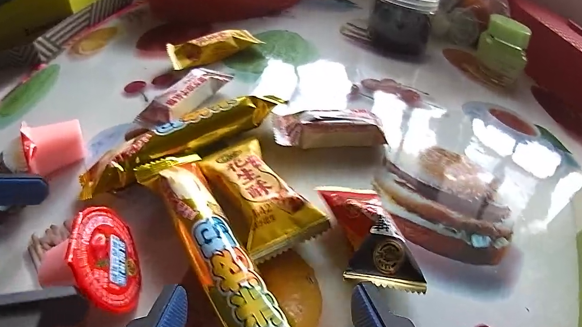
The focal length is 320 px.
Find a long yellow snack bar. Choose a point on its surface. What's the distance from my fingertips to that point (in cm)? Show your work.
Where the fingertips would meet: at (269, 292), depth ~ 12.9 cm
Long yellow snack bar: at (211, 124), depth ~ 18.0 cm
Forward = object depth - fingertip depth = 18.0 - 12.9 = 5.1 cm
Right of the fingertips ~ -3.3 cm
Down from the fingertips ~ -8.3 cm
Straight-line distance = sqrt(forward**2 + right**2 + down**2) = sqrt(5.1**2 + (-3.3)**2 + (-8.3)**2) = 10.3 cm
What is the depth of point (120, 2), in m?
0.412
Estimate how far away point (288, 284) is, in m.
0.141
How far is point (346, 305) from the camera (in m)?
0.134
